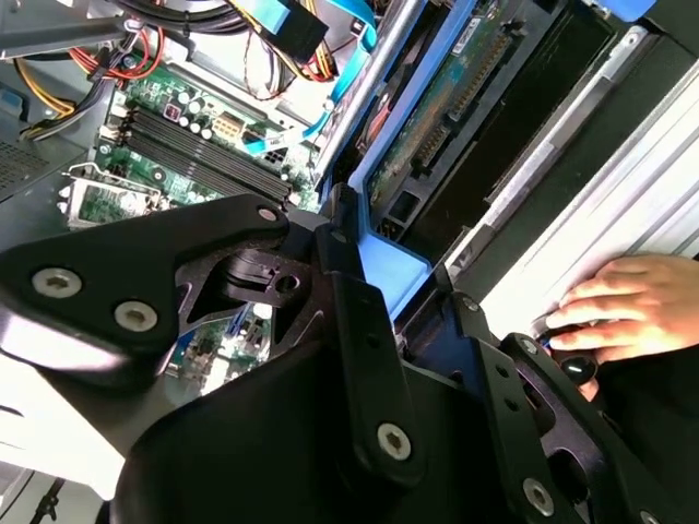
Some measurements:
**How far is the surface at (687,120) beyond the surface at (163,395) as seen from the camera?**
27.5 cm

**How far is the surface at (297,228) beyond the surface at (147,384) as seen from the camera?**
4.8 cm

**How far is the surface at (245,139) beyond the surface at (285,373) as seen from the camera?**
25.2 cm

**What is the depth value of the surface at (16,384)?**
6.3 cm

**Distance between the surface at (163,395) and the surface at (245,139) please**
28.5 cm

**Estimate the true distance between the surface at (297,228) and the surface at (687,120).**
38.2 cm

